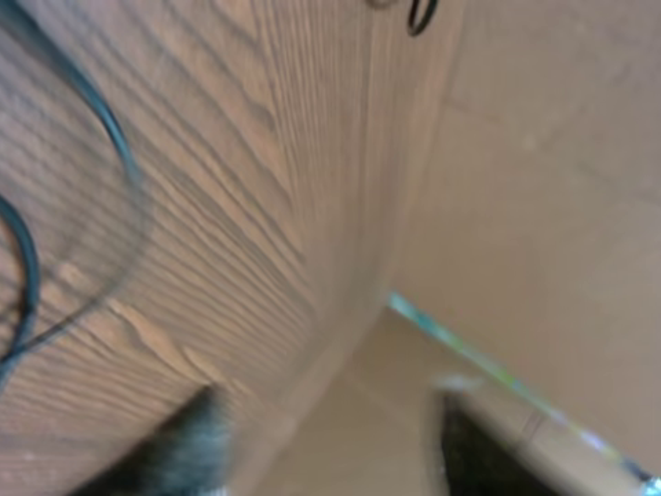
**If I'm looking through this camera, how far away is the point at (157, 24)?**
Somewhere near 5.8 inches.

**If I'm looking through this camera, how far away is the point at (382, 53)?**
Somewhere near 11.8 inches.

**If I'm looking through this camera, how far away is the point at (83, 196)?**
Somewhere near 6.4 inches.

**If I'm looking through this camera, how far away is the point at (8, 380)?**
Somewhere near 7.2 inches.

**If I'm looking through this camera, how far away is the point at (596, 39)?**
Somewhere near 14.1 inches.

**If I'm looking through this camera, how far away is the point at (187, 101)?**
Somewhere near 7.0 inches.

